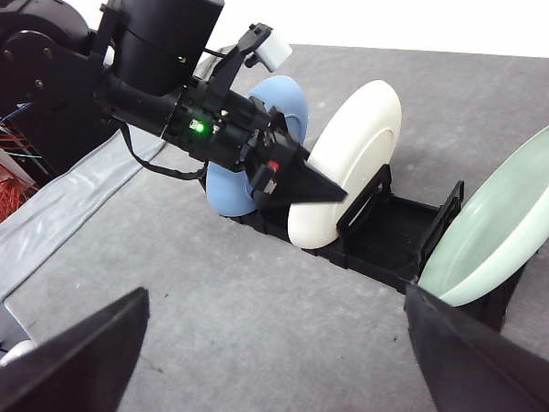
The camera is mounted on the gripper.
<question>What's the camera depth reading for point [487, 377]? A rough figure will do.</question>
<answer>Maybe 8 cm.</answer>
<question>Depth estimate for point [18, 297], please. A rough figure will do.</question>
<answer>Estimated at 66 cm.</answer>
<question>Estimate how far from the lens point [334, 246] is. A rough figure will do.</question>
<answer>It's about 49 cm away.</answer>
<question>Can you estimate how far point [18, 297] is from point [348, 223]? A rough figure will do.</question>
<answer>About 53 cm, straight-line.</answer>
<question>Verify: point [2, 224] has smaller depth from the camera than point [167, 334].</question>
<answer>no</answer>
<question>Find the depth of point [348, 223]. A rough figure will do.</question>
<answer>Approximately 47 cm.</answer>
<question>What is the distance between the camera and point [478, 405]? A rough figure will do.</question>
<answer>Approximately 9 cm.</answer>
